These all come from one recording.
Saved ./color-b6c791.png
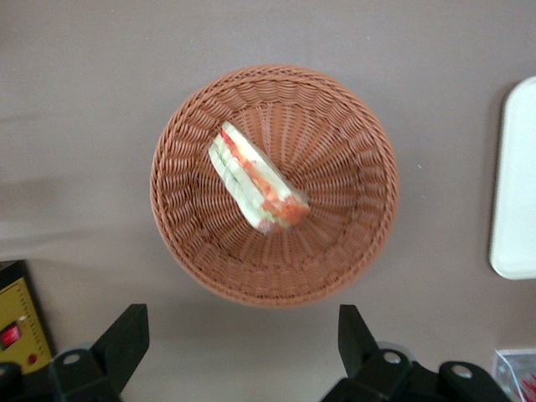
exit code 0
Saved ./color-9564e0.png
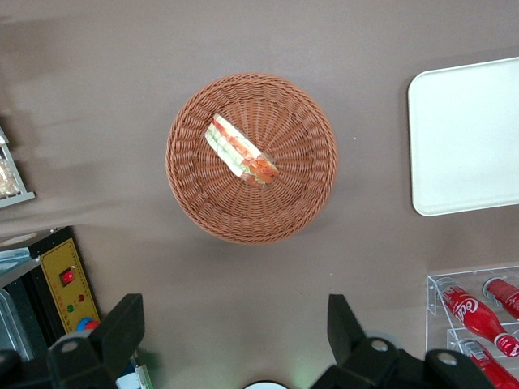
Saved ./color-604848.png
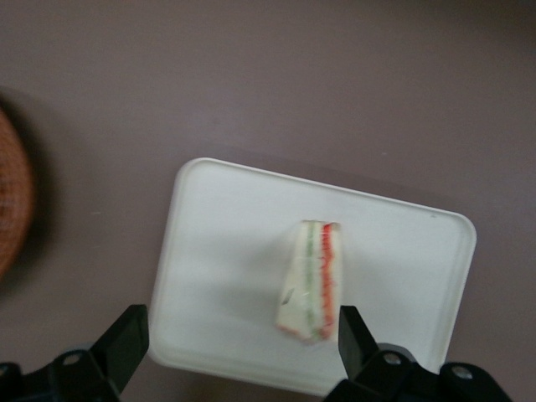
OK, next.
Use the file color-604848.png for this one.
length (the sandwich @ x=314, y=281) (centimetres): 15.3
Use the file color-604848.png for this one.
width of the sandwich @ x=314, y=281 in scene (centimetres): 7.1
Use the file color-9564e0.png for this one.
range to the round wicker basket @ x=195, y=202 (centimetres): 57.2
